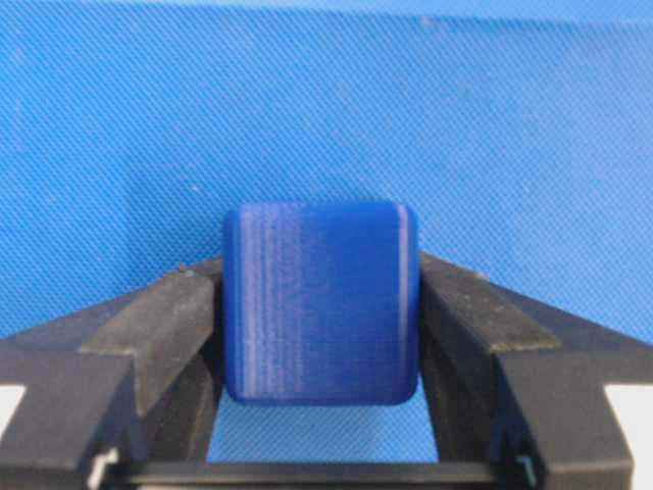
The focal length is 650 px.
> I'd like to know the width of the blue block at pixel [320, 302]. Report lengths in cm.
3.9
